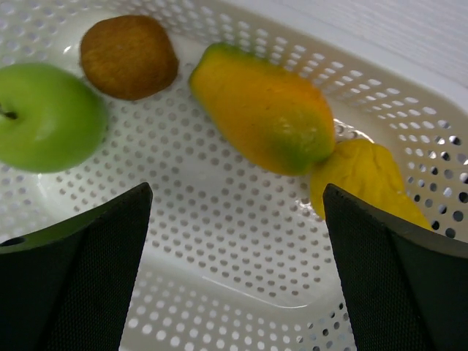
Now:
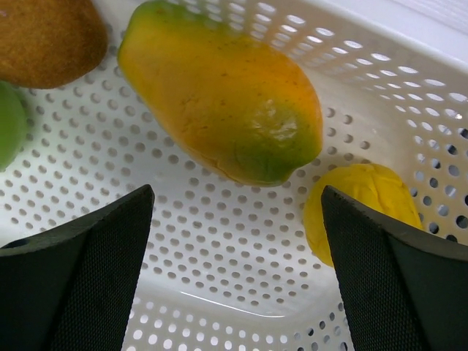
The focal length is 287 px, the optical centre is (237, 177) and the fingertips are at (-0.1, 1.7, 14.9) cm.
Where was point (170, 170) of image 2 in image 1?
[211, 170]
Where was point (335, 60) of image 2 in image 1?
[344, 87]
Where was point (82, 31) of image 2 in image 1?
[167, 60]
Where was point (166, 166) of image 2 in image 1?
[208, 167]
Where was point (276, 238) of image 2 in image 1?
[294, 233]
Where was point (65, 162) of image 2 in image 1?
[127, 161]
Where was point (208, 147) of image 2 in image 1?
[252, 142]
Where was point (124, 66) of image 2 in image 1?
[195, 85]
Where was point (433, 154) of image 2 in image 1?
[419, 161]
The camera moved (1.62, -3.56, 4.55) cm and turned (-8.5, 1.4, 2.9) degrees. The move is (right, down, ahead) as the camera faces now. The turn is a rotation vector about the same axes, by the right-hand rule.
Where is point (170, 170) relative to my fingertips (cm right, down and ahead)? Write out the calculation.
In image 1: (211, 170)
Lens distortion: small
Corrected for the turn = (211, 170) rotated by (8.5, -1.4, -2.9) degrees = (202, 128)
Disparity in y = 128 − 170 = -42 px
Pixels from centre = 128 − 177 = -49 px
Depth = (focal length × move down − pixels from centre × move ahead) ÷ disparity = (287 × (-3.56) − (-49) × 4.55) ÷ (-42) = (-1021.72 − (-222.95)) ÷ (-42) = -798.77 ÷ (-42) = 19.0 cm
Right of the camera = (x − centre x) × depth ÷ focal length = (170 − 237) × 19.0 ÷ 287 = -4.4 cm
Down from the camera = (y − centre y) × depth ÷ focal length = (170 − 177) × 19.0 ÷ 287 = -0.5 cm
Offset = (right, down, depth) − fingertips = (-4.4, -0.5, 19.0) − (-0.1, 1.7, 14.9) = (-4.3, -2.2, 4.1) cm
Would closing now pinch that exact spot? no
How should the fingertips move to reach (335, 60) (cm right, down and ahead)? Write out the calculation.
In image 1: (344, 87)
Lens distortion: small
Corrected for the turn = (344, 87) rotated by (8.5, -1.4, -2.9) degrees = (336, 33)
Disparity in y = 33 − 60 = -27 px
Pixels from centre = 33 − 177 = -144 px
Depth = (focal length × move down − pixels from centre × move ahead) ÷ disparity = (287 × (-3.56) − (-144) × 4.55) ÷ (-27) = (-1021.72 − (-655.2)) ÷ (-27) = -366.52 ÷ (-27) = 13.6 cm
Right of the camera = (x − centre x) × depth ÷ focal length = (335 − 237) × 13.6 ÷ 287 = 4.6 cm
Down from the camera = (y − centre y) × depth ÷ focal length = (60 − 177) × 13.6 ÷ 287 = -5.5 cm
Offset = (right, down, depth) − fingertips = (4.6, -5.5, 13.6) − (-0.1, 1.7, 14.9) = (4.7, -7.2, -1.3) cm
Would closing now pinch that exact spot? no
